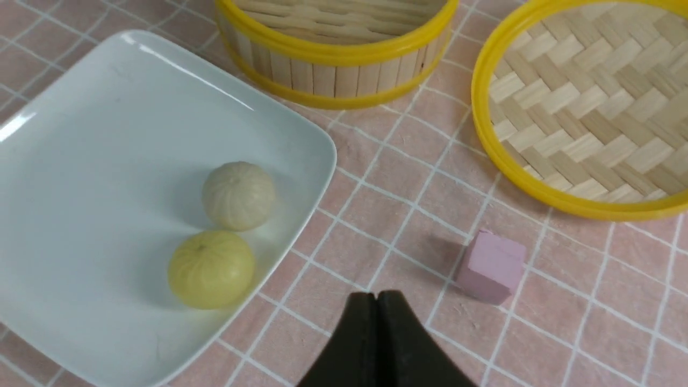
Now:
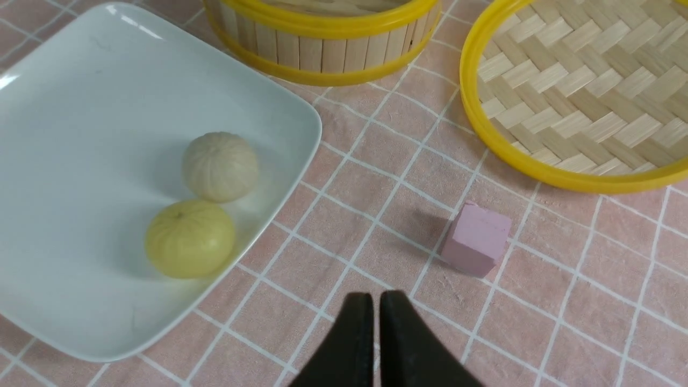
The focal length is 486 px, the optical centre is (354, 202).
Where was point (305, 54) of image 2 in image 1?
[319, 80]
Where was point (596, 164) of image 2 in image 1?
[608, 190]
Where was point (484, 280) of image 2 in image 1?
[500, 308]
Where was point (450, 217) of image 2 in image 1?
[464, 242]
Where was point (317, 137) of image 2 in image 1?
[332, 164]
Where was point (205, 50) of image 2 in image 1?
[221, 78]
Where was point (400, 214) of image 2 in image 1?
[415, 239]
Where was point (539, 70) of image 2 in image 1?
[551, 90]
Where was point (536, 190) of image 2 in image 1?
[549, 214]
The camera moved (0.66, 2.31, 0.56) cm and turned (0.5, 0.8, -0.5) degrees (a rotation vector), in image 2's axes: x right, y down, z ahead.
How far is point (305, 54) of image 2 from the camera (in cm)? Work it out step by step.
In image 1: (319, 80)
Lens distortion: small
Without the rotation = (319, 80) rotated by (-0.5, -0.8, 0.5) degrees = (313, 84)
Parallax in y = 84 - 54 = 30 px
Pixels from centre = 84 - 202 = -118 px
Depth = (focal length × move down - pixels from centre × move ahead) / parallax = (486 × 2.31 - (-118) × 0.56) / 30 = (1122.66 - (-66.08)) / 30 = 1188.74 / 30 = 39.6 cm
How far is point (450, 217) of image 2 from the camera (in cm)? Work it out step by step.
In image 1: (464, 242)
Lens distortion: small
Without the rotation = (464, 242) rotated by (-0.5, -0.8, 0.5) degrees = (457, 247)
Parallax in y = 247 - 217 = 30 px
Pixels from centre = 247 - 202 = 45 px
Depth = (focal length × move down - pixels from centre × move ahead) / parallax = (486 × 2.31 - 45 × 0.56) / 30 = (1122.66 - 25.2) / 30 = 1097.46 / 30 = 36.6 cm
